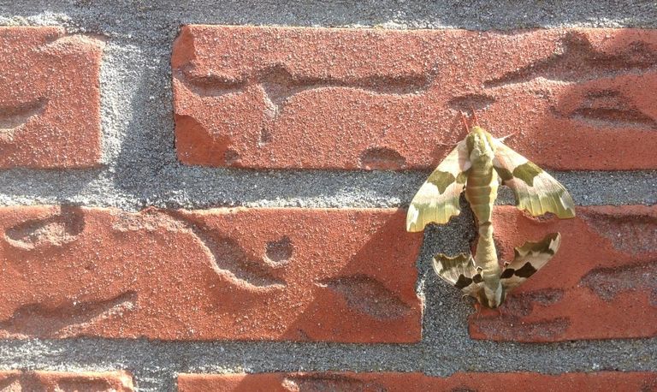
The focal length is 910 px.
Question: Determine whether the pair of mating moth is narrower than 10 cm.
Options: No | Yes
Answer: Yes

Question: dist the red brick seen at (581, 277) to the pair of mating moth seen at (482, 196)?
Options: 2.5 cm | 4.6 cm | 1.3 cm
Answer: 4.6 cm

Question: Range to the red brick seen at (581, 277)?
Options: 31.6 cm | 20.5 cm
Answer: 31.6 cm

